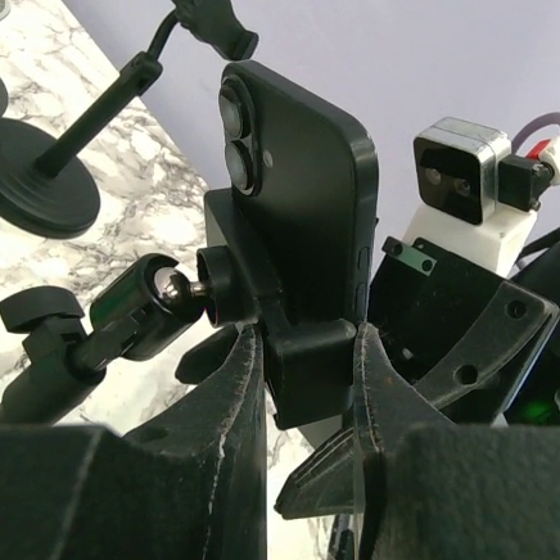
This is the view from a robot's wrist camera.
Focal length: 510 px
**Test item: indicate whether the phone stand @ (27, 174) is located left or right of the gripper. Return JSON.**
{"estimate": "left"}

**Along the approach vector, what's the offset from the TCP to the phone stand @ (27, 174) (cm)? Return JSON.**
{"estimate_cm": 22.9}

